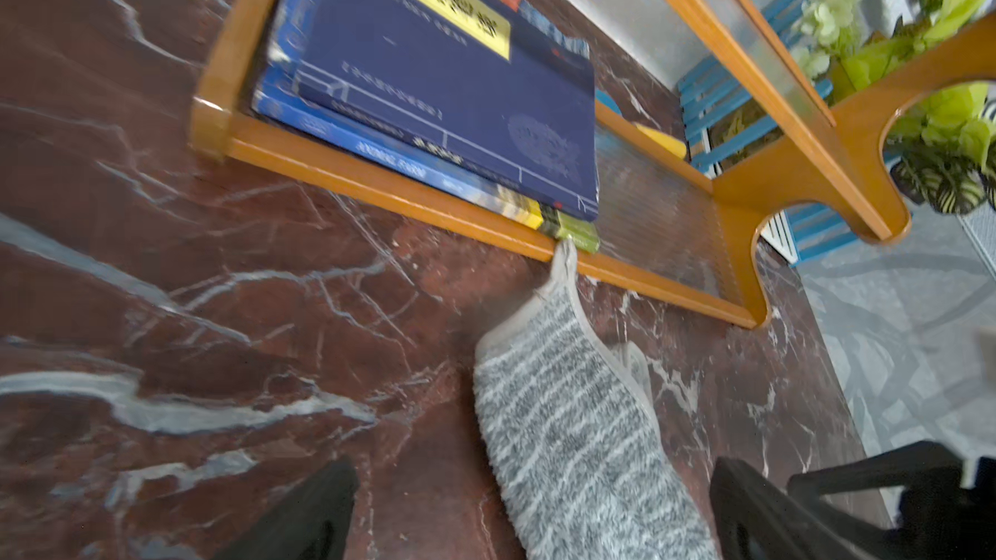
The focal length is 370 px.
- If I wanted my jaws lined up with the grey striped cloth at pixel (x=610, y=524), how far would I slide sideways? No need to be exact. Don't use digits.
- Right four centimetres.
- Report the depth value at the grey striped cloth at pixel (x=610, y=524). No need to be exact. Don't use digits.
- Twenty centimetres.
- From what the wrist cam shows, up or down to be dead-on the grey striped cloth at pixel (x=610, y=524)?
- Down.
